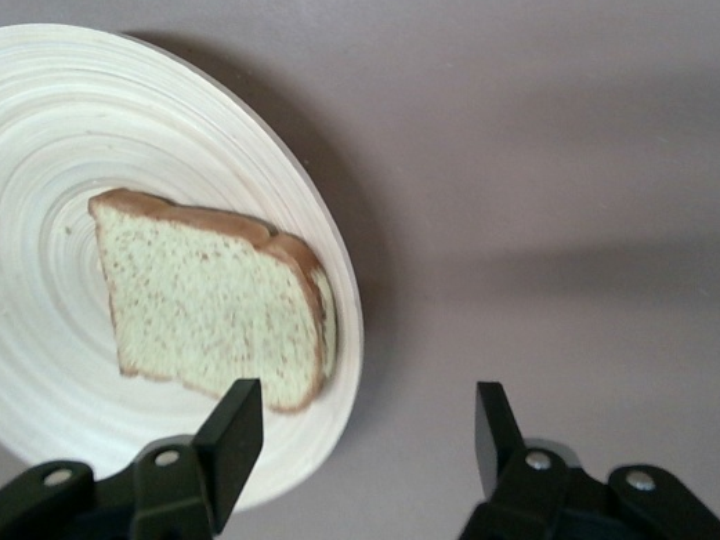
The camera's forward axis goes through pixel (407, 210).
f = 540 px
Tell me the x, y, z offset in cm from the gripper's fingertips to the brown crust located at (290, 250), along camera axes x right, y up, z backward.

(-4.5, 4.1, -9.4)

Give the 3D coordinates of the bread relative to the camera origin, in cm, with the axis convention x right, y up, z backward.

(-9.7, -4.6, -27.8)

